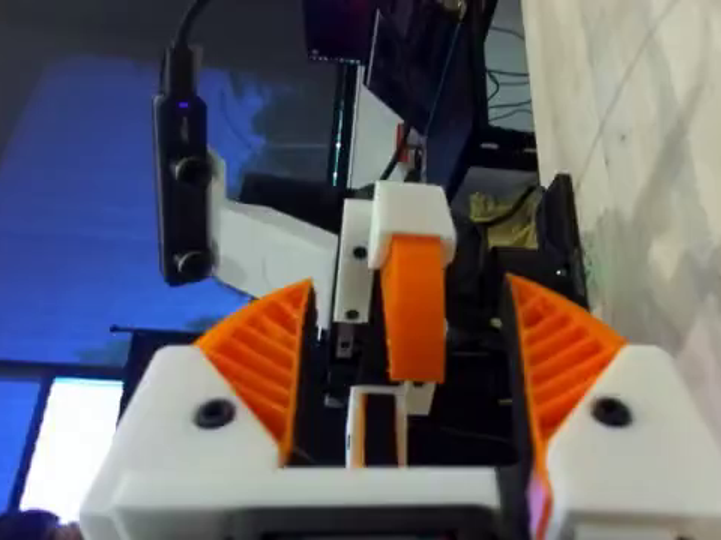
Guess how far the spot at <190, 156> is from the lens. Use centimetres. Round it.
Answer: 32 cm
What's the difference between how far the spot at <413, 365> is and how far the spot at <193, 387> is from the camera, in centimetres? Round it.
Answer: 8 cm
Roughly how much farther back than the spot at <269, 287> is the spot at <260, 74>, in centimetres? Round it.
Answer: 209 cm
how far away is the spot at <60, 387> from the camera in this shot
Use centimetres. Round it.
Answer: 237 cm
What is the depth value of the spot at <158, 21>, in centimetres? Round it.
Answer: 266 cm
